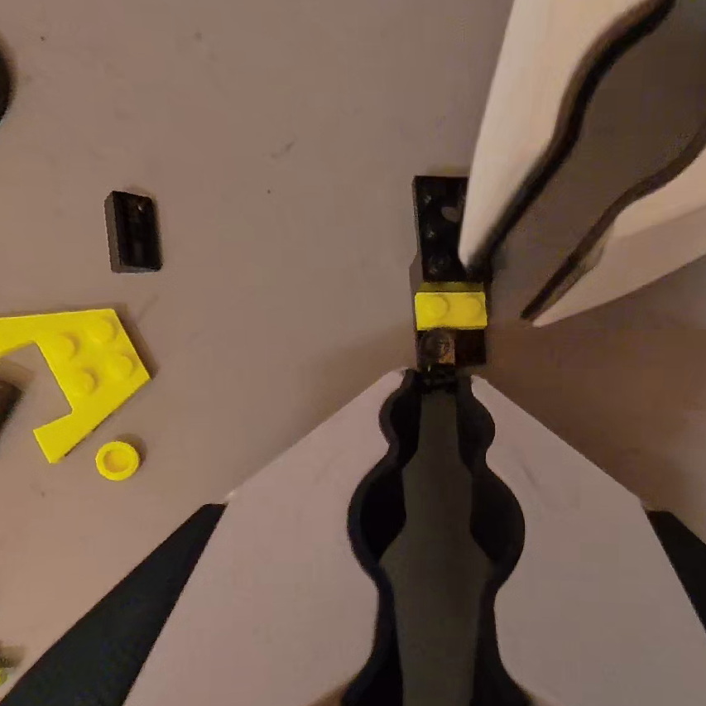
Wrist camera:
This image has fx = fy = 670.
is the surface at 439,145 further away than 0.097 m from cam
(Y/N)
Y
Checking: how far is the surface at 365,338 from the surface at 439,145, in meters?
approx. 0.052 m
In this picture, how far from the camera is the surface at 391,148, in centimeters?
approx. 16.9 cm
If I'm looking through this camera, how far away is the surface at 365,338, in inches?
approx. 6.2 in
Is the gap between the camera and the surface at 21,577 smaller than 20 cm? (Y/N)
Y
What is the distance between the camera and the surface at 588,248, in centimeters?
approx. 10.9 cm
